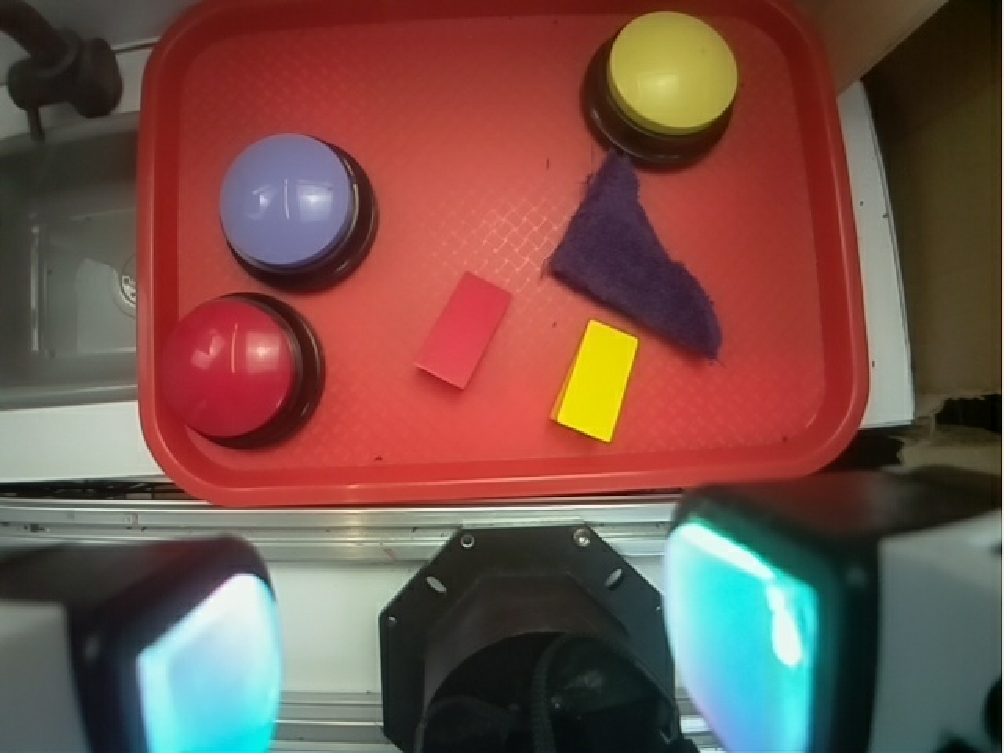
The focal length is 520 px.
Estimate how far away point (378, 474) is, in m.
0.28
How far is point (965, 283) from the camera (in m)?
0.28
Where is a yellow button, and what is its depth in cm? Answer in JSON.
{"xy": [673, 74], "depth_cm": 26.1}
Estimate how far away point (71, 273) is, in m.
0.29
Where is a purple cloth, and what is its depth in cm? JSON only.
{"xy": [636, 264], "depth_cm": 27.9}
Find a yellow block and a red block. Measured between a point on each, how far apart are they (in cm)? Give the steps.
Yellow block: pixel (596, 378), depth ≈ 28.1 cm
Red block: pixel (466, 328), depth ≈ 27.9 cm
Difference across the image ≈ 7.5 cm
Depth difference = 28.1 - 27.9 = 0.2 cm
Total distance = √(difference across the image² + depth difference²) = √(7.5² + 0.2²) = 7.5 cm
